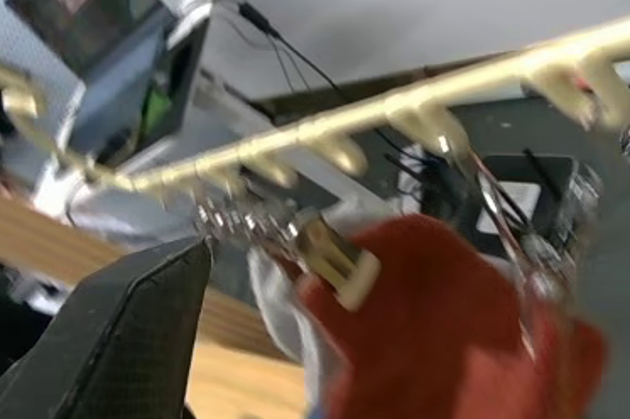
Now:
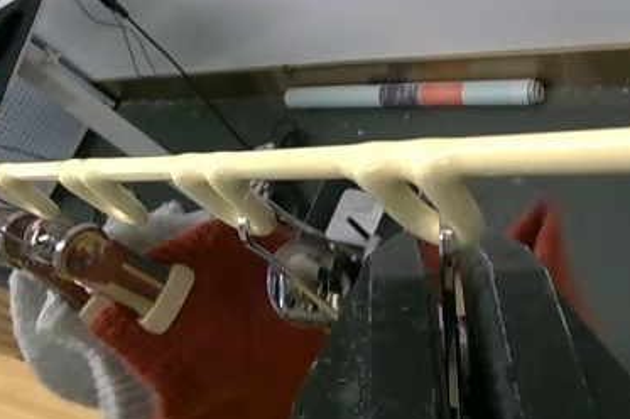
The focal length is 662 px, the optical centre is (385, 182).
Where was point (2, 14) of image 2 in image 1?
[176, 49]
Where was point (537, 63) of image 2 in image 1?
out of view
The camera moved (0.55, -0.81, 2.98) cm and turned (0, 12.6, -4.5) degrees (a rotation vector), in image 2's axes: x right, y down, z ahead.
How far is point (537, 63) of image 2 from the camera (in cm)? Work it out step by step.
Same point in image 1: out of view, so can't triangulate
Estimated depth ≈ 115.4 cm
